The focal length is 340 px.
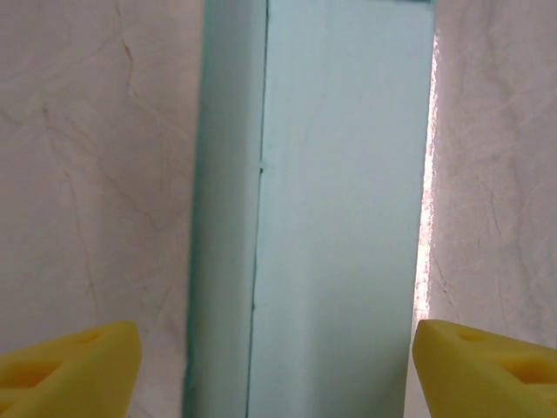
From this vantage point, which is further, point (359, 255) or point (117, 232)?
point (117, 232)

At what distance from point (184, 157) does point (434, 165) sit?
0.132m

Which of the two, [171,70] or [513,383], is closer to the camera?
[513,383]

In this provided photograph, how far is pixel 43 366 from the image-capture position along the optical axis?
0.071m

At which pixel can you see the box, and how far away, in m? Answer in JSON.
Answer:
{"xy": [322, 200], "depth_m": 0.077}

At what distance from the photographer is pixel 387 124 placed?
0.255 ft

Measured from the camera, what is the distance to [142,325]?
0.185 m

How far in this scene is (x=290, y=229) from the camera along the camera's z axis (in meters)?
0.077

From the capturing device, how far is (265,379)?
0.079 m

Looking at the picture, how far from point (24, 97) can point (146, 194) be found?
0.083m

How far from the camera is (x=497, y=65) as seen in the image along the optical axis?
177 mm

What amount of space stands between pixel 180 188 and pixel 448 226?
0.144 m

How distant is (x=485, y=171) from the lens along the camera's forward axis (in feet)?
0.588

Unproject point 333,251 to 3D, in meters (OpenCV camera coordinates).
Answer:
(0.014, 0.009, 0.078)

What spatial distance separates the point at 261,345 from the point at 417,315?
0.440 feet

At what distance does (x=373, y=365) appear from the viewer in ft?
0.266

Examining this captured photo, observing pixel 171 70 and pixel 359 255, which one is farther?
pixel 171 70

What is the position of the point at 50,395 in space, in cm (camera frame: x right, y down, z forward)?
(-3.9, 3.2, 5.9)
